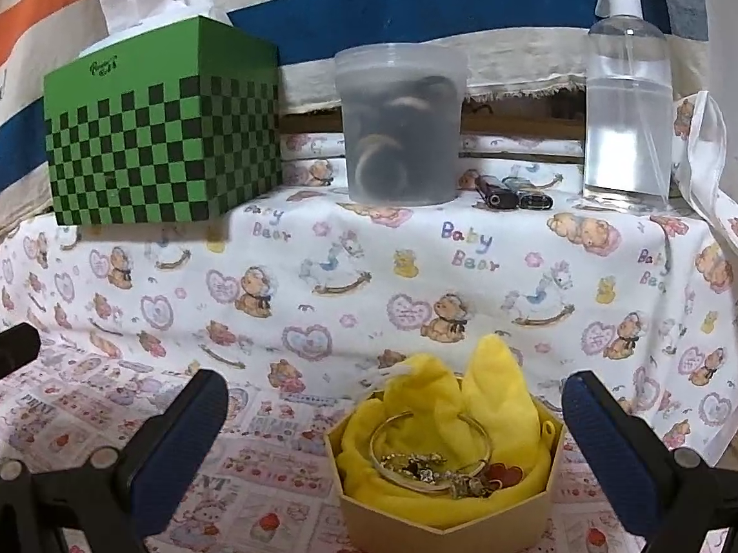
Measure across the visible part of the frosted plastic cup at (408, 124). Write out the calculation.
Actual size ≈ 7.7 cm
Edge pixels: (343, 124), (459, 124)
Size in the image = 459 − 343 = 116 px
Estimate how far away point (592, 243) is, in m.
0.221
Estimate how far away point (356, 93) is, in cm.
23.7
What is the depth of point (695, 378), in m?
0.243
